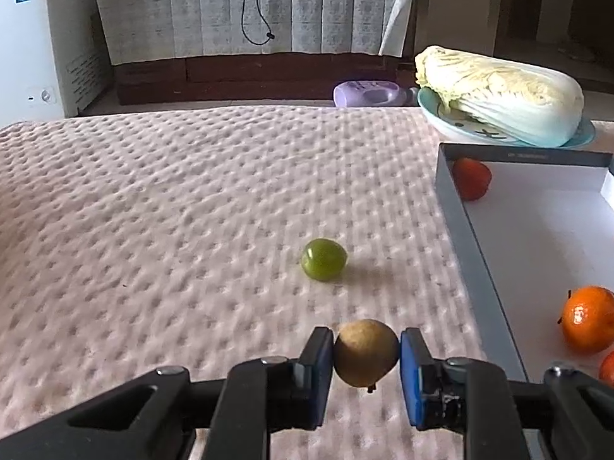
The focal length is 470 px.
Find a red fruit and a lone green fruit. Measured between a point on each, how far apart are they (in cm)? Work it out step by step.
Red fruit: pixel (470, 177), depth ≈ 37.8 cm
Lone green fruit: pixel (323, 259), depth ≈ 29.7 cm
Difference across the image ≈ 12.8 cm
Depth difference = 37.8 − 29.7 = 8.1 cm
Distance = √(difference across the image² + depth difference²) = √(12.8² + 8.1²) = 15.1 cm
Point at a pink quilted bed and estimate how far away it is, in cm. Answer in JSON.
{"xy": [147, 211], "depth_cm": 35.8}
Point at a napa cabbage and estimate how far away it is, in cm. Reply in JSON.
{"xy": [501, 95], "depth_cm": 46.6}
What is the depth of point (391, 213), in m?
0.374
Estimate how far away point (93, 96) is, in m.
1.704
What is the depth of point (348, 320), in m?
0.280
